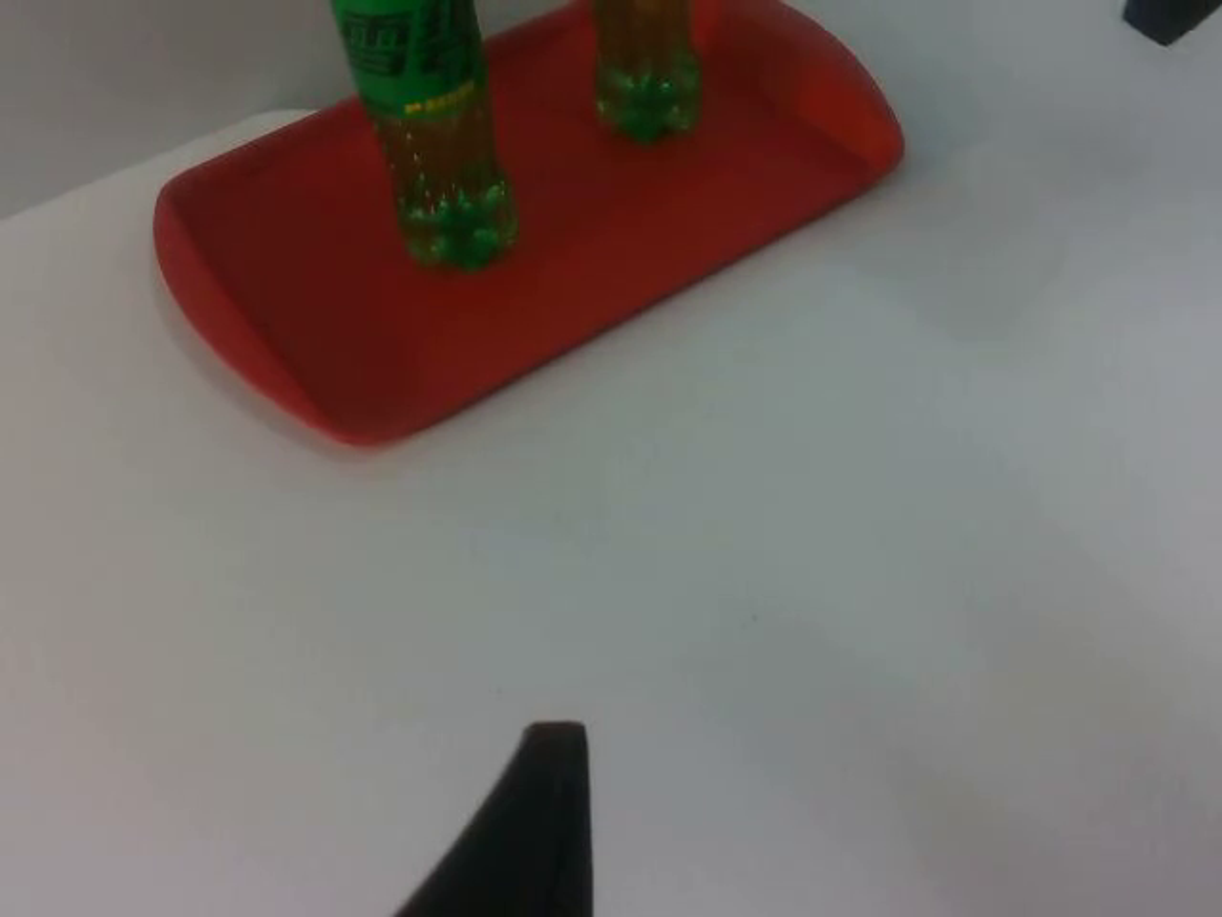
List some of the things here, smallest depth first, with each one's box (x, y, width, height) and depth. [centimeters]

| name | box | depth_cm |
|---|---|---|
| green plastic bottle | [332, 0, 185, 269] | 51.4 |
| red plastic tray | [155, 0, 748, 445] | 63.4 |
| green plastic bottle | [596, 0, 107, 141] | 64.4 |

